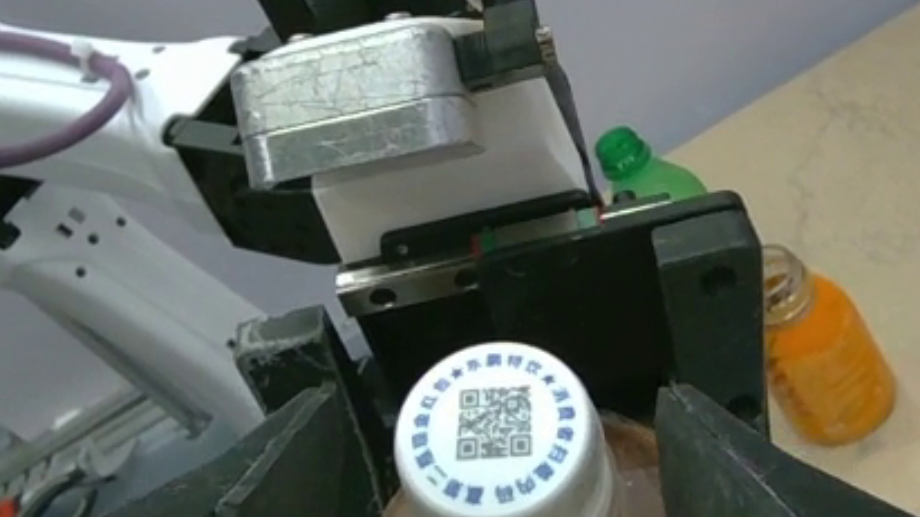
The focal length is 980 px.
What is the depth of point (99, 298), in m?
0.501
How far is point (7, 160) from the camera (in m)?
0.387
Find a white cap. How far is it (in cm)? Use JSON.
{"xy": [500, 453], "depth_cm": 13.2}
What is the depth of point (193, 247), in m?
0.836
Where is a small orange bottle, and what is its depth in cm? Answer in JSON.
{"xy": [829, 374], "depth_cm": 49.7}
